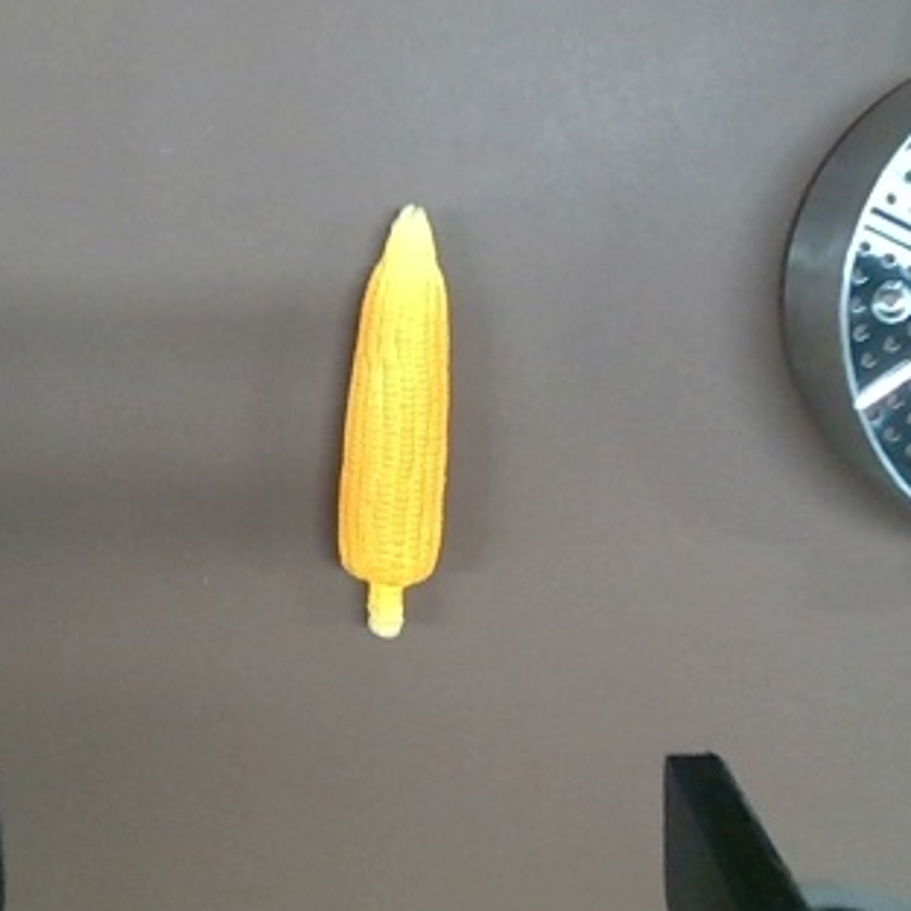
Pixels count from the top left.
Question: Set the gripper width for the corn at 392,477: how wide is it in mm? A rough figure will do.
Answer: 47 millimeters.

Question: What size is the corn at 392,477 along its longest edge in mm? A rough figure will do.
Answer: 213 millimeters.

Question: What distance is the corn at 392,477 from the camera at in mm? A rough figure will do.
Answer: 530 millimeters.

